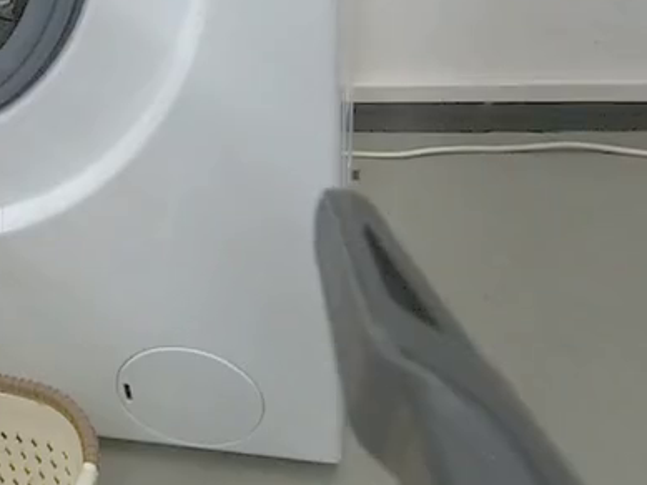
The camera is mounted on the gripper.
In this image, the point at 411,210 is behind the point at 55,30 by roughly 524 millimeters.
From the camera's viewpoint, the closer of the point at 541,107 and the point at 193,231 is the point at 193,231.
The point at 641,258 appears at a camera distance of 918 millimeters.
